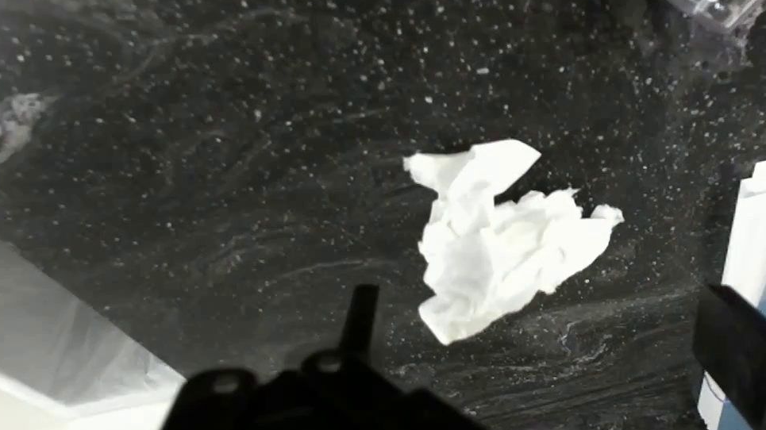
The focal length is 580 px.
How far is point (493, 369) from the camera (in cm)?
34.2
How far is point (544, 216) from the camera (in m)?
0.241
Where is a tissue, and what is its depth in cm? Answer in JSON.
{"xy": [491, 247], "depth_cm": 25.4}
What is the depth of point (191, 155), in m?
0.201
